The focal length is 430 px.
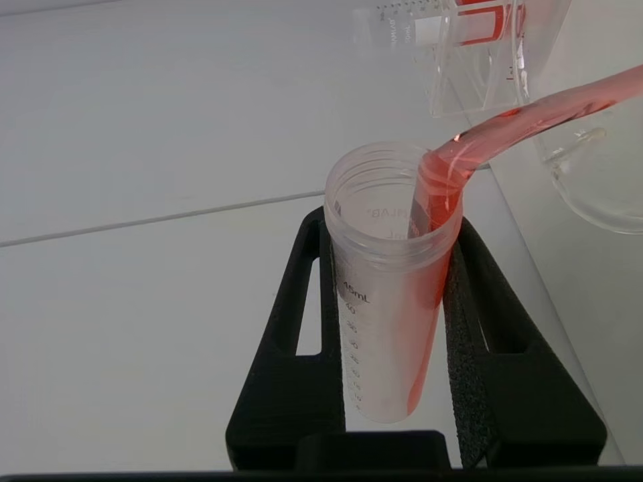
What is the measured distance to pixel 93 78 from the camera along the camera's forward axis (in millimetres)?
498

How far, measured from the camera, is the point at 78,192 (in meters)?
0.416

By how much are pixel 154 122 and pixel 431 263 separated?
0.422m

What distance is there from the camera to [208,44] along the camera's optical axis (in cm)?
51.4

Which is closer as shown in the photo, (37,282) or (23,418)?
(23,418)

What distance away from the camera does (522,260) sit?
1.142 feet

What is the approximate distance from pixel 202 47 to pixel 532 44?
1.261ft

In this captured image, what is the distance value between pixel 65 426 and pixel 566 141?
398 millimetres

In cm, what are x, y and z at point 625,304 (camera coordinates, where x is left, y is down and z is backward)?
(-19.8, 4.1, -26.4)

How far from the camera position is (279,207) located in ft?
1.283

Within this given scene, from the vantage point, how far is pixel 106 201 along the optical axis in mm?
408

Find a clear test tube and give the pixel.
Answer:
(392, 282)

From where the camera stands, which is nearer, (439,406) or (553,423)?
(553,423)

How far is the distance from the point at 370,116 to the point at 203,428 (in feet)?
1.049

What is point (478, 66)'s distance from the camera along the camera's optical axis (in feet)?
0.906

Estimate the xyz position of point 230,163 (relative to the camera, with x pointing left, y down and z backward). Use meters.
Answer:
(0.086, -0.074, -0.421)

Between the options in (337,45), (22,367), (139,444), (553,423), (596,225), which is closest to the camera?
(553,423)

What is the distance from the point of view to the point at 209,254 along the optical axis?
373 mm
